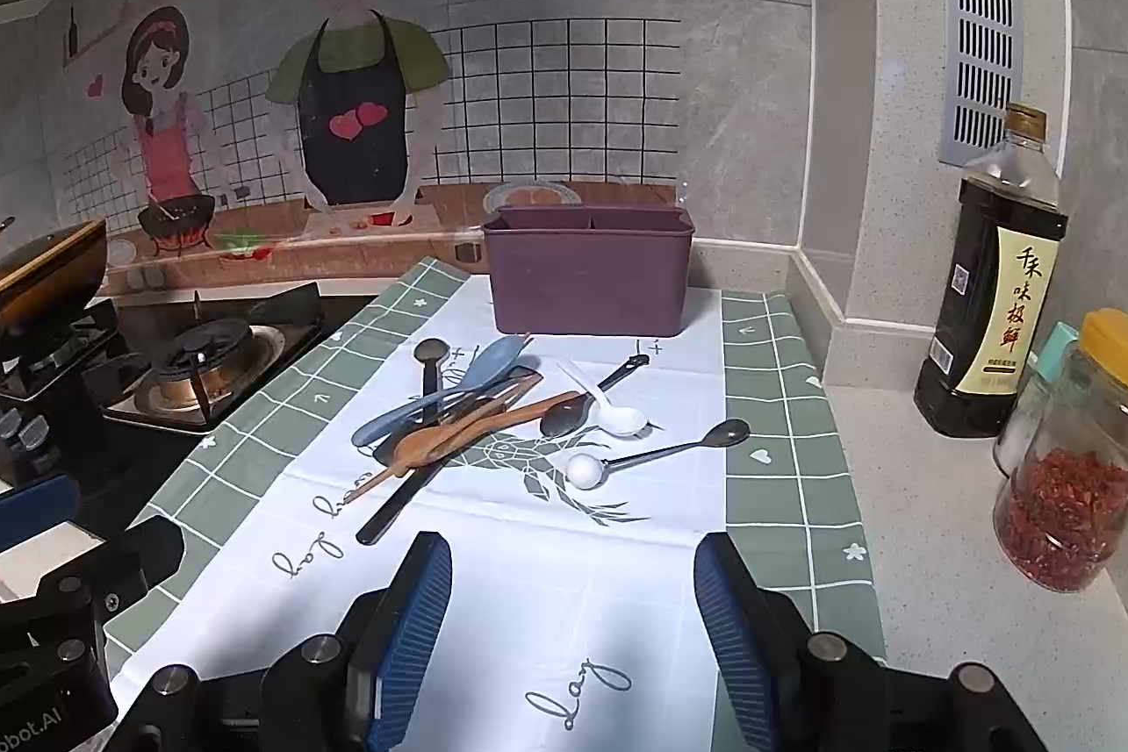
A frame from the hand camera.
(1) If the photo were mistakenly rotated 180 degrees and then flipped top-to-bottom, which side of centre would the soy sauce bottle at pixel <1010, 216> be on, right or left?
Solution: left
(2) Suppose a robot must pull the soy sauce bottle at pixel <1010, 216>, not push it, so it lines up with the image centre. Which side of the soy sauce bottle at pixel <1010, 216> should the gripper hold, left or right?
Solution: left
